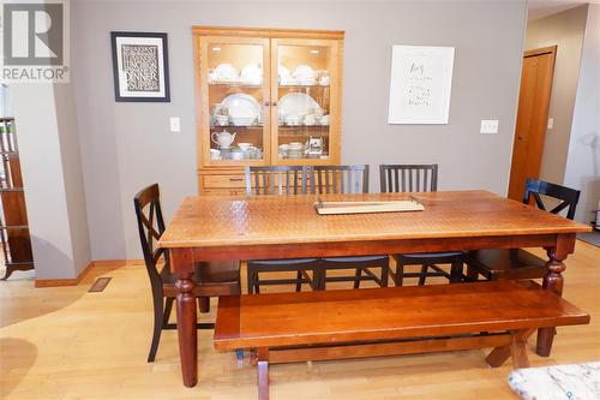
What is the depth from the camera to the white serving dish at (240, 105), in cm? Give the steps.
Opposite edges: (220, 105), (260, 105)
True size across the view ≈ 33.5 cm
Size in the image = 260 − 220 = 40 px
Focal length ≈ 400 px
Depth = focal length × true size / size in the image = 400 × 33.5 / 40 = 335.0 cm
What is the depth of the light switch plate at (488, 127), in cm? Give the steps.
Opposite edges: (480, 126), (498, 126)
True size across the view ≈ 16.5 cm
Size in the image = 498 − 480 = 18 px
Depth = focal length × true size / size in the image = 400 × 16.5 / 18 = 366.7 cm
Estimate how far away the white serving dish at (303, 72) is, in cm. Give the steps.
Opposite edges: (292, 73), (316, 72)
True size across the view ≈ 20.0 cm
Size in the image = √((316 − 292)² + (73 − 72)²) = 24 px
Depth = focal length × true size / size in the image = 400 × 20.0 / 24 = 333.3 cm
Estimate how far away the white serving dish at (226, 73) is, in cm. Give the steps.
Opposite edges: (211, 73), (239, 73)
True size across the view ≈ 22.4 cm
Size in the image = 239 − 211 = 28 px
Depth = focal length × true size / size in the image = 400 × 22.4 / 28 = 320.0 cm
